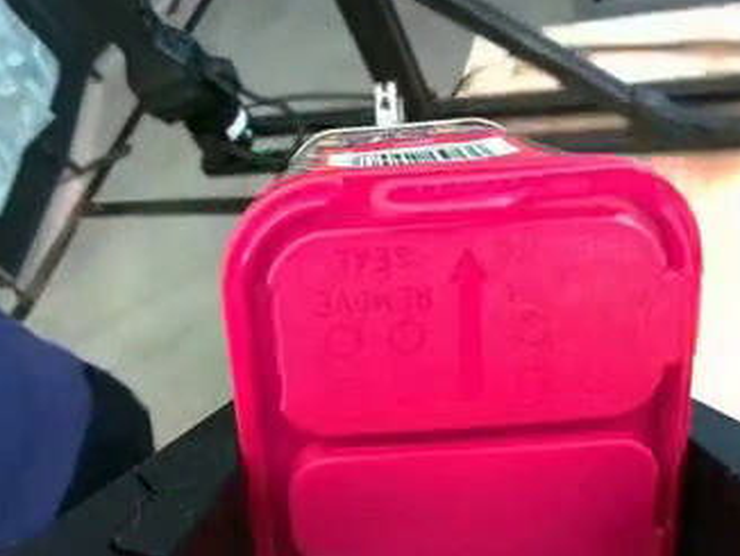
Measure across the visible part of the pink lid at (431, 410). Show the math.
Physical size ≈ 4.4 cm
Endpoints: (234, 410), (688, 410)
Size in the image = 688 − 234 = 454 px
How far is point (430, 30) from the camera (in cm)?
66.5
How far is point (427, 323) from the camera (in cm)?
6.5
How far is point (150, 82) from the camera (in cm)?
67.6
